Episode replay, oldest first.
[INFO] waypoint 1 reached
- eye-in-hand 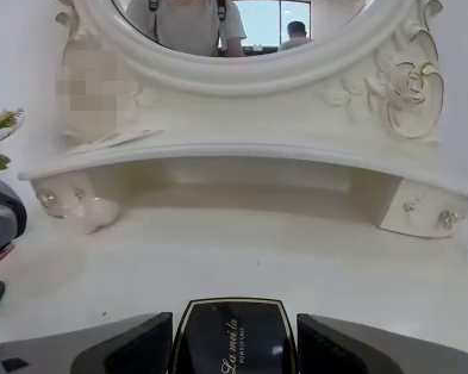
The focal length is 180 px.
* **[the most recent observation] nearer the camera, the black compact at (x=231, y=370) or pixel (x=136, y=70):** black compact at (x=231, y=370)
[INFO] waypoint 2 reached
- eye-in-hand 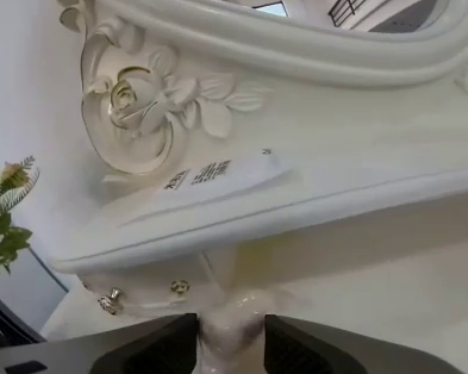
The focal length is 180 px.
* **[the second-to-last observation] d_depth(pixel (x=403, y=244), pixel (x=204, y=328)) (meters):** 0.075
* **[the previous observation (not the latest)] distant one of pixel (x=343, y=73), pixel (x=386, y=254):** pixel (x=343, y=73)
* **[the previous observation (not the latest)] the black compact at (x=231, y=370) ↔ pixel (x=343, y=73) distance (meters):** 0.330
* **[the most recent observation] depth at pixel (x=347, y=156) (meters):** 0.111
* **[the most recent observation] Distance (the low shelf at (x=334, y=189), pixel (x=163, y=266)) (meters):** 0.111
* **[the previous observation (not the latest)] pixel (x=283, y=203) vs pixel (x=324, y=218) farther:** pixel (x=283, y=203)
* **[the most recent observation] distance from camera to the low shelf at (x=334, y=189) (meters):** 0.076
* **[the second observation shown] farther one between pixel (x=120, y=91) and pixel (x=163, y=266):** pixel (x=120, y=91)
